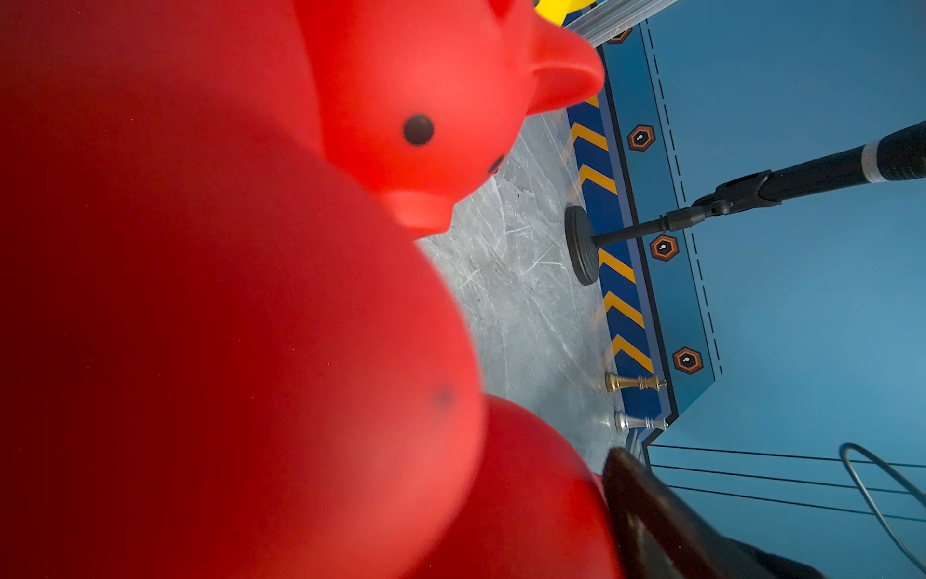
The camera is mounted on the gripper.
**Question:** Tell me how far the end effector's fingertips are from the red piggy bank seen at 432,75. Report lengths in millimeters.
**Answer:** 97

